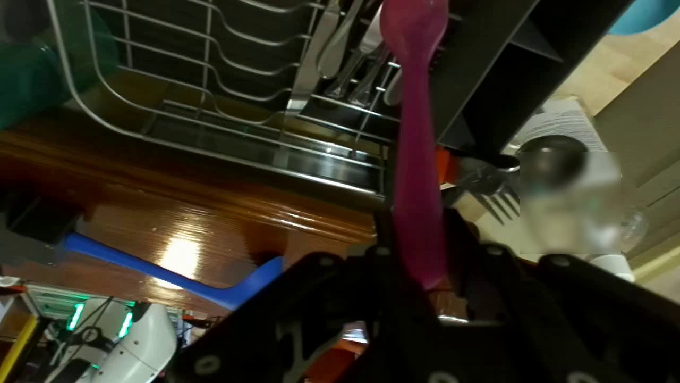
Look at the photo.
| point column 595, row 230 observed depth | 35.8 cm |
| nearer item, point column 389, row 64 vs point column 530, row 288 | Point column 530, row 288 |
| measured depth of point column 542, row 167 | 28.8 cm |
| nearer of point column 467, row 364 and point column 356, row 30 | Point column 467, row 364 |
